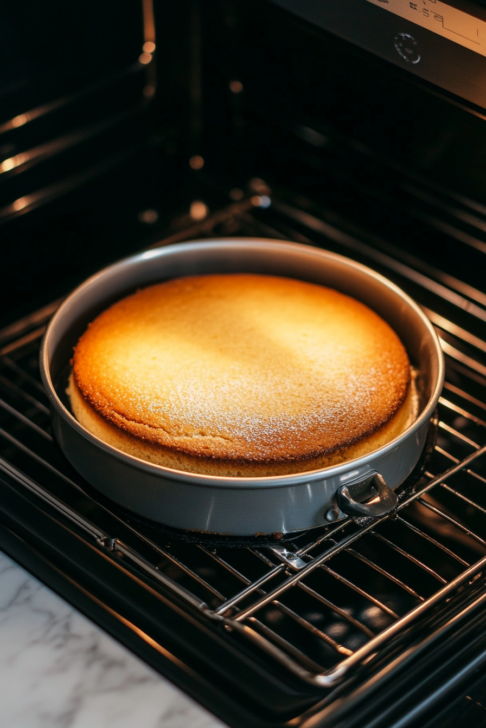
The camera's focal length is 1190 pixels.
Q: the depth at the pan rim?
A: 65.2 centimeters
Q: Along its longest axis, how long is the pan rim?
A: 23.2 centimeters
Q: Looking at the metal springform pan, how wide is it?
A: 23.1 centimeters
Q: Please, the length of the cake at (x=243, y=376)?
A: 21.3 centimeters
